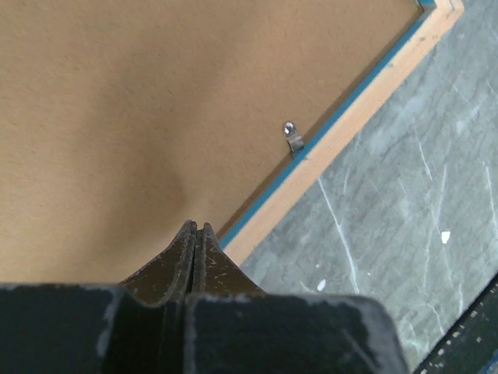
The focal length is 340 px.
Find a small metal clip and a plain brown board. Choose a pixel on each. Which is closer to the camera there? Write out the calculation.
Small metal clip: at (295, 140), depth ≈ 18.1 cm
Plain brown board: at (86, 114), depth ≈ 15.2 cm
Compare the depths: 15.2 < 18.1
Closer: plain brown board
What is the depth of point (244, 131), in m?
0.17
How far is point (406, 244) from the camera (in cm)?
23.8
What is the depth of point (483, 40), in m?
0.22
